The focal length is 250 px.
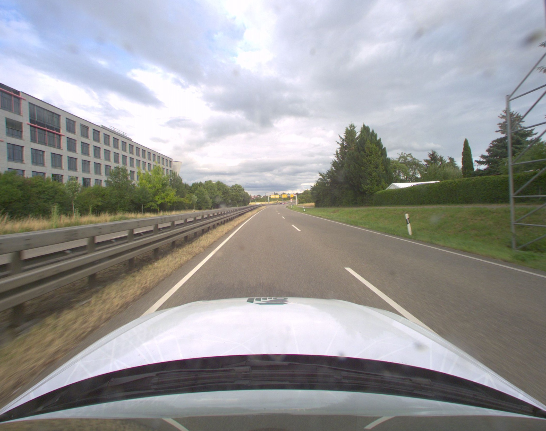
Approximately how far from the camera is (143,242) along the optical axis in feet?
17.9

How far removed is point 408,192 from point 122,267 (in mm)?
29072

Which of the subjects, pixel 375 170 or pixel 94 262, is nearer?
pixel 94 262

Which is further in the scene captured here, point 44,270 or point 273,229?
point 273,229

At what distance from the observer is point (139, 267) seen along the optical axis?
588 centimetres

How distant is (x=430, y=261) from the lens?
253 inches

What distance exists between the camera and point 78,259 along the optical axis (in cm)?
385

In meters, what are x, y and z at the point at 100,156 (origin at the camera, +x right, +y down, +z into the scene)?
(-36.78, -12.51, 51.23)

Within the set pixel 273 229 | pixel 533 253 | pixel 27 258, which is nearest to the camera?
pixel 27 258

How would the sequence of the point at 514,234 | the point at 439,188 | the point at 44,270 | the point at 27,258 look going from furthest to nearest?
the point at 439,188
the point at 514,234
the point at 27,258
the point at 44,270

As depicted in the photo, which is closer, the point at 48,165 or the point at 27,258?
the point at 27,258

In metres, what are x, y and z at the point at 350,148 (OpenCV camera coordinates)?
(14.21, -12.33, 46.23)

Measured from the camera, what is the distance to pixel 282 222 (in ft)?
64.0

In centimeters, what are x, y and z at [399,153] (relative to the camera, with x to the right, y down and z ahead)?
(2217, -1084, 4431)

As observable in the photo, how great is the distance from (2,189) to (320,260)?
2783 cm

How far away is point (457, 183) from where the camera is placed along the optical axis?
21.3 metres

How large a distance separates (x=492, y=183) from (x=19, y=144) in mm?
54466

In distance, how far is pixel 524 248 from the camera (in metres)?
8.17

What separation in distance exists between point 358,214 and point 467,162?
18382 mm

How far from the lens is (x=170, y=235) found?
7.17 meters

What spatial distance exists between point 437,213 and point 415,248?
980 centimetres

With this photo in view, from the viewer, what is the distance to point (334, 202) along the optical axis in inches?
2108

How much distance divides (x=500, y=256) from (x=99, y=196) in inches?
1800
